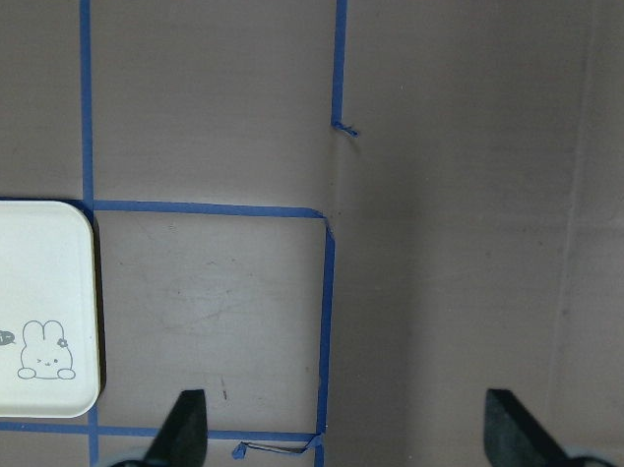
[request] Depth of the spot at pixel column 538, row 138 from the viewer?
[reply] approx. 0.446 meters
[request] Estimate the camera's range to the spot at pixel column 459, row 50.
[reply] approx. 0.435 meters
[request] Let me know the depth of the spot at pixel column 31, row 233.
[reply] approx. 0.455 meters
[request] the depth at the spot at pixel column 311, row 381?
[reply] approx. 0.478 meters
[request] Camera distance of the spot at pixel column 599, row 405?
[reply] approx. 0.483 meters
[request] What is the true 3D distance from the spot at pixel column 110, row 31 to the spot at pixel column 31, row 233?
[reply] approx. 0.212 meters
